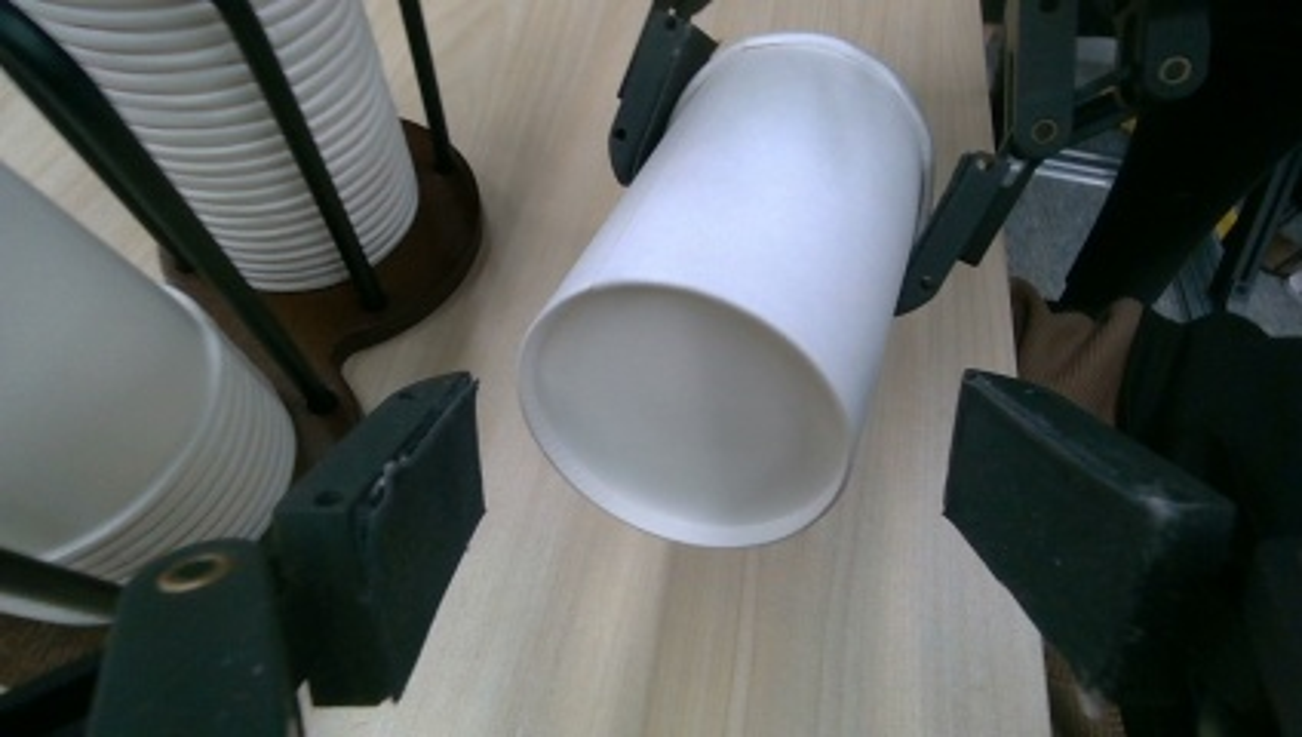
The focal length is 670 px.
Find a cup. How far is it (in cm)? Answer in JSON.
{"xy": [701, 348], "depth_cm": 9.5}
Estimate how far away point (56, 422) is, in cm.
11.6
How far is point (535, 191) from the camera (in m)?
0.261
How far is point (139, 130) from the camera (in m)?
0.159
